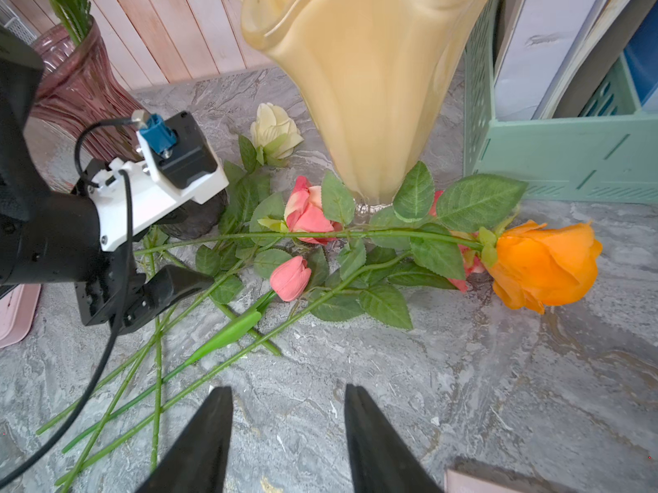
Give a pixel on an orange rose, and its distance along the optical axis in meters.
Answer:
(543, 263), 0.217 meters

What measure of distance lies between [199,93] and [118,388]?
19.26 inches

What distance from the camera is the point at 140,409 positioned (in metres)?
0.279

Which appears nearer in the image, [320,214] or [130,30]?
[320,214]

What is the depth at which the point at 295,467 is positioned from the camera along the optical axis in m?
0.239

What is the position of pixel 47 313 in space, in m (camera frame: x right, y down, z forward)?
(-0.423, 0.095, 0.358)

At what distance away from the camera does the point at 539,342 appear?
0.252m

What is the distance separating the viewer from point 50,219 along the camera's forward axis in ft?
0.455

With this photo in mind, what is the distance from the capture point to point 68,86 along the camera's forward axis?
0.588 feet

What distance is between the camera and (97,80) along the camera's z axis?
19.5 cm

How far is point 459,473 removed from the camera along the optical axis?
0.214 meters

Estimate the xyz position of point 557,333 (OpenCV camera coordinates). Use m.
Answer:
(0.181, 0.065, 0.253)

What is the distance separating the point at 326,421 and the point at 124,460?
21.7cm

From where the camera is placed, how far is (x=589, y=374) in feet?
0.785

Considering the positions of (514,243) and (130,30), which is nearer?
(514,243)

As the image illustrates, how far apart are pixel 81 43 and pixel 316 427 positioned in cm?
34.7

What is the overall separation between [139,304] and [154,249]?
182 mm

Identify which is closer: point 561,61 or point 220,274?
point 561,61
